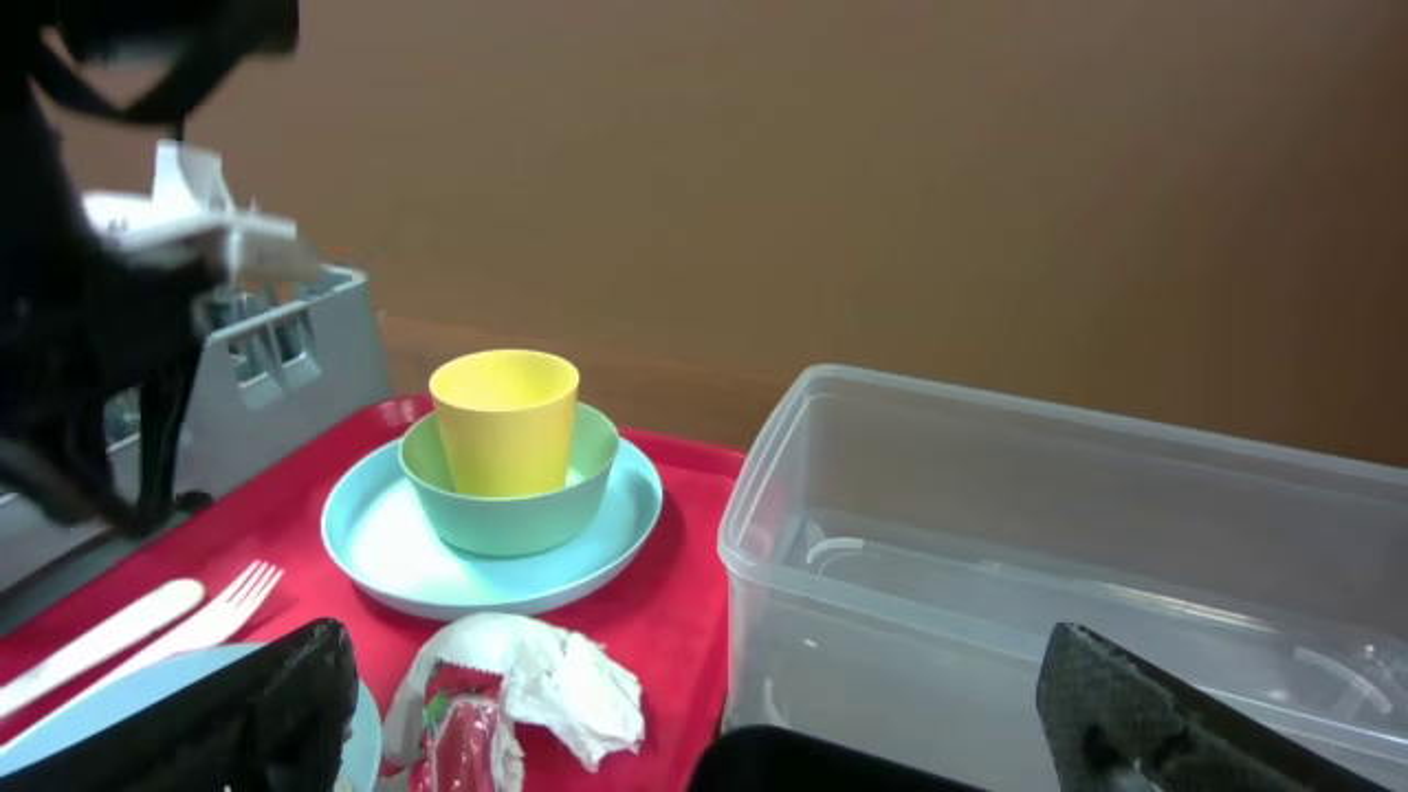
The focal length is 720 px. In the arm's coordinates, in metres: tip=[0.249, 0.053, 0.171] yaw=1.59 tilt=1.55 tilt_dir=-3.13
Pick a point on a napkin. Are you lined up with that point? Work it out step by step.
Napkin: pixel (562, 683)
Spot straight below the gripper: below the image
Gap right in the image ~ -0.044 m
Gap up in the image ~ 0.136 m
Image right, in the arm's axes = (cos(yaw), sin(yaw)) = (cos(1.59), sin(1.59)) = (-0.019, 1.000)
Image up, in the arm's axes = (-sin(yaw), cos(yaw)) = (-1.000, -0.019)
Move = gap right * image right + gap up * image up = -0.044 * (-0.019, 1.000) + 0.136 * (-1.000, -0.019) = (-0.135, -0.047) m
Goal = tip + move = (0.249, 0.053) + (-0.135, -0.047) = (0.114, 0.006) m
Distance to move = sqrt((-0.135)**2 + (-0.047)**2) = 0.143 m
Lined up (within 0.02 m)? 0.143 >= 0.02, so no
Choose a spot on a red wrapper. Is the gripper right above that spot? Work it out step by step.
Red wrapper: pixel (458, 751)
Spot straight below the gripper: below the image
Gap right in the image ~ -0.071 m
Gap up in the image ~ 0.093 m
Image right, in the arm's axes = (cos(yaw), sin(yaw)) = (cos(1.59), sin(1.59)) = (-0.019, 1.000)
Image up, in the arm's axes = (-sin(yaw), cos(yaw)) = (-1.000, -0.019)
Move = gap right * image right + gap up * image up = -0.071 * (-0.019, 1.000) + 0.093 * (-1.000, -0.019) = (-0.092, -0.073) m
Goal = tip + move = (0.249, 0.053) + (-0.092, -0.073) = (0.157, -0.020) m
Distance to move = sqrt((-0.092)**2 + (-0.073)**2) = 0.117 m
Lined up (within 0.02 m)? 0.117 >= 0.02, so no
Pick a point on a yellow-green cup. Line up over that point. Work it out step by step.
Yellow-green cup: pixel (502, 414)
Spot straight below the gripper: below the image
Gap right in the image ~ -0.090 m
Gap up in the image ~ 0.241 m
Image right, in the arm's axes = (cos(yaw), sin(yaw)) = (cos(1.59), sin(1.59)) = (-0.019, 1.000)
Image up, in the arm's axes = (-sin(yaw), cos(yaw)) = (-1.000, -0.019)
Move = gap right * image right + gap up * image up = -0.090 * (-0.019, 1.000) + 0.241 * (-1.000, -0.019) = (-0.239, -0.095) m
Goal = tip + move = (0.249, 0.053) + (-0.239, -0.095) = (0.010, -0.042) m
Distance to move = sqrt((-0.239)**2 + (-0.095)**2) = 0.257 m
Lined up to begin with (within 0.02 m)? 0.257 >= 0.02, so no
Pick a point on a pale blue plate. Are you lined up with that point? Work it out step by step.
Pale blue plate: pixel (474, 570)
Spot straight below the gripper: below the image
Gap right in the image ~ -0.105 m
Gap up in the image ~ 0.222 m
Image right, in the arm's axes = (cos(yaw), sin(yaw)) = (cos(1.59), sin(1.59)) = (-0.019, 1.000)
Image up, in the arm's axes = (-sin(yaw), cos(yaw)) = (-1.000, -0.019)
Move = gap right * image right + gap up * image up = -0.105 * (-0.019, 1.000) + 0.222 * (-1.000, -0.019) = (-0.220, -0.109) m
Goal = tip + move = (0.249, 0.053) + (-0.220, -0.109) = (0.029, -0.056) m
Distance to move = sqrt((-0.220)**2 + (-0.109)**2) = 0.246 m
Lined up (within 0.02 m)? 0.246 >= 0.02, so no
